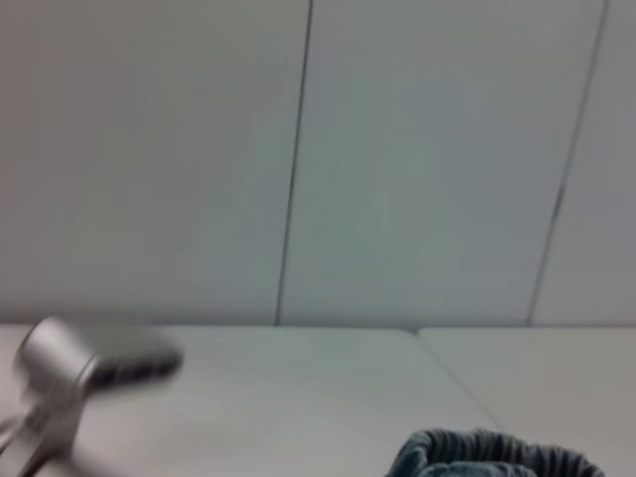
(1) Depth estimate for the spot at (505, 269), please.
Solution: 84.4 centimetres.
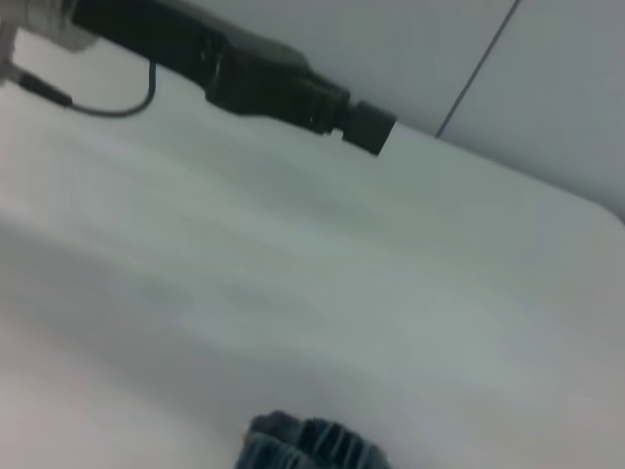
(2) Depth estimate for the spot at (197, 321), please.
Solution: 36.5 centimetres.
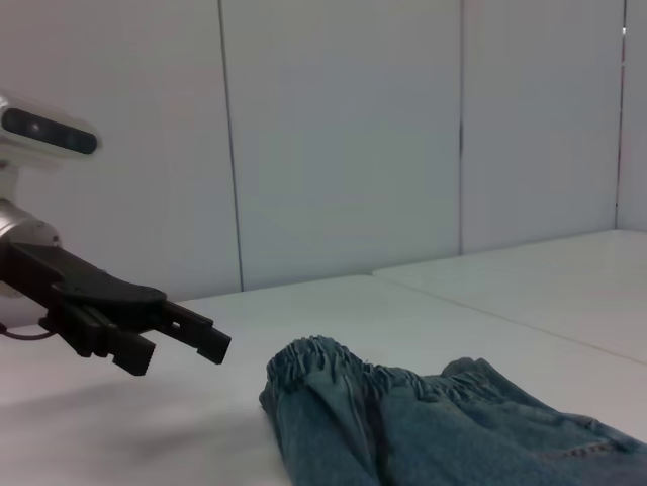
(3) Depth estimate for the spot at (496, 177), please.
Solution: 101.3 centimetres.
